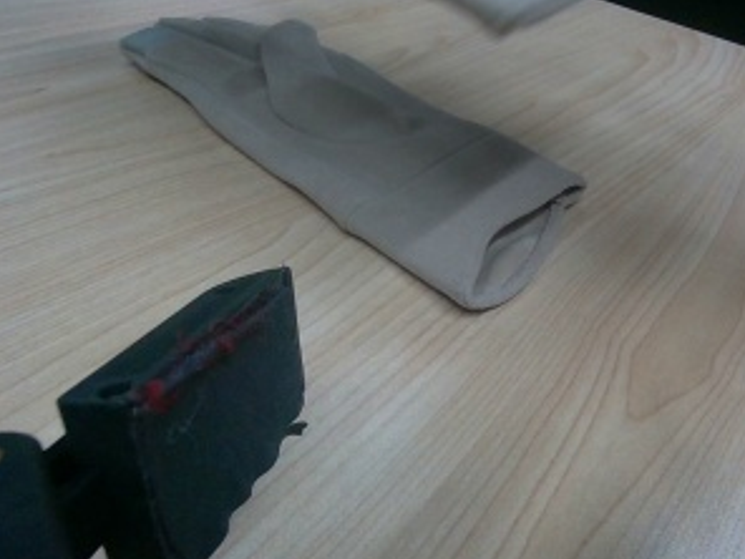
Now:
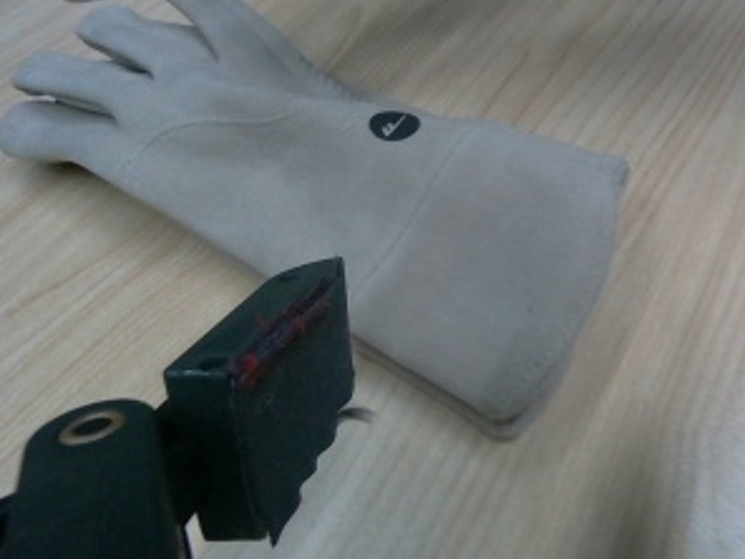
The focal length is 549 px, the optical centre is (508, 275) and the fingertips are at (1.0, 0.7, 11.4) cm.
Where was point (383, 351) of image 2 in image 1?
[371, 243]
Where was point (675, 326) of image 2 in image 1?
[618, 278]
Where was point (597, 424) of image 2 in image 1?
[545, 323]
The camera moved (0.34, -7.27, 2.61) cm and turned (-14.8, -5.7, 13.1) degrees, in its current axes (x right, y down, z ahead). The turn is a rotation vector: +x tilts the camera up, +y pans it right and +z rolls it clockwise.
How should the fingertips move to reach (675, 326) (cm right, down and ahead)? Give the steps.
Match in image 1: (618, 278)
Lens distortion: small
With the camera's turn undone = (618, 278) rotated by (14.8, 5.7, -13.1) degrees = (662, 99)
Disparity in y = 99 - 326 = -227 px
Pixels from centre = 99 - 275 = -176 px
Depth = (focal length · move down - pixels from centre · move ahead) / disparity = (549 · (-7.27) - (-176) · 2.61) / (-227) = (-3991.23 - (-459.36)) / (-227) = -3531.87 / (-227) = 15.6 cm
Right of the camera = (x - centre x) · depth / focal length = (675 - 508) · 15.6 / 549 = 4.7 cm
Down from the camera = (y - centre y) · depth / focal length = (326 - 275) · 15.6 / 549 = 1.4 cm
Offset = (right, down, depth) - fingertips = (4.7, 1.4, 15.6) - (1.0, 0.7, 11.4) = (3.7, 0.7, 4.2) cm
Between the fingers? no
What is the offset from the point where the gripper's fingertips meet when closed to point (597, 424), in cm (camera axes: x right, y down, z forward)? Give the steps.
Match in image 1: (545, 323)
Lens distortion: small
With the camera's turn undone = (545, 323) rotated by (14.8, 5.7, -13.1) degrees = (595, 165)
Disparity in y = 165 - 424 = -259 px
Pixels from centre = 165 - 275 = -110 px
Depth = (focal length · move down - pixels from centre · move ahead) / disparity = (549 · (-7.27) - (-110) · 2.61) / (-259) = (-3991.23 - (-287.1)) / (-259) = -3704.13 / (-259) = 14.3 cm
Right of the camera = (x - centre x) · depth / focal length = (597 - 508) · 14.3 / 549 = 2.3 cm
Down from the camera = (y - centre y) · depth / focal length = (424 - 275) · 14.3 / 549 = 3.9 cm
Offset = (right, down, depth) - fingertips = (2.3, 3.9, 14.3) - (1.0, 0.7, 11.4) = (1.3, 3.2, 2.9) cm
Between the fingers? no
